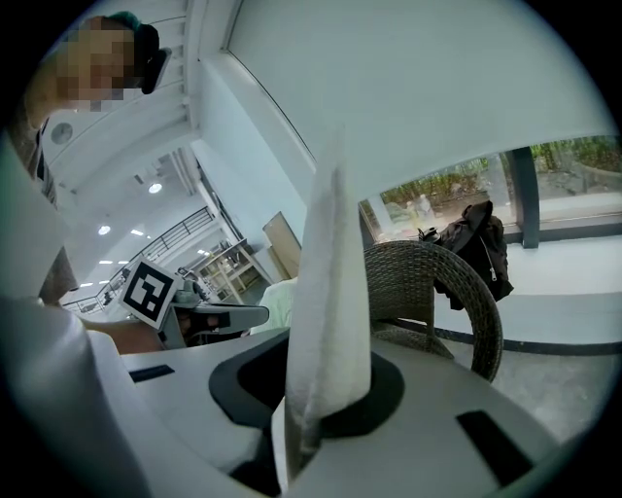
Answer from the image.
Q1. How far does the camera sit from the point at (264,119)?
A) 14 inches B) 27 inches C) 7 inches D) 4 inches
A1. B) 27 inches

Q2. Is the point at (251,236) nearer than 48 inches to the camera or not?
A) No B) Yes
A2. A) No

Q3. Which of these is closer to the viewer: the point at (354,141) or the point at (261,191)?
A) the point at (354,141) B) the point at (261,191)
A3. A) the point at (354,141)

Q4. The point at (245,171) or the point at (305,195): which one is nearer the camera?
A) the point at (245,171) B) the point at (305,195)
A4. B) the point at (305,195)

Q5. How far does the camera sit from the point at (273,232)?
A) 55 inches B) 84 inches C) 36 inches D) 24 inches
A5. A) 55 inches

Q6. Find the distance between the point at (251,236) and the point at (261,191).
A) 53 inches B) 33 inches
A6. A) 53 inches

